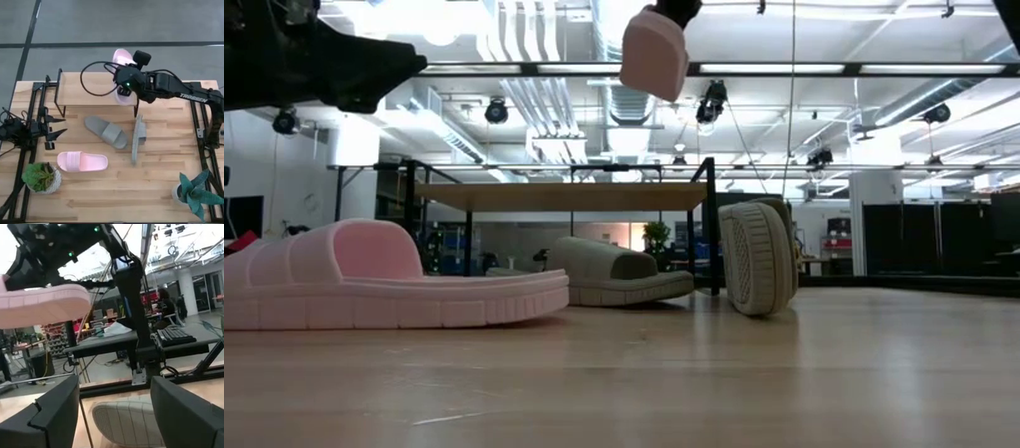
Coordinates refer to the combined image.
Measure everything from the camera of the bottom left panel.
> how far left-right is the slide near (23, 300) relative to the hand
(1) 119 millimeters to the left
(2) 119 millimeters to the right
1
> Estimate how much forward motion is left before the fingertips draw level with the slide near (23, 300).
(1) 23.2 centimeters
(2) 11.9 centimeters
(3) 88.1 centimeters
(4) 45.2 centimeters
1
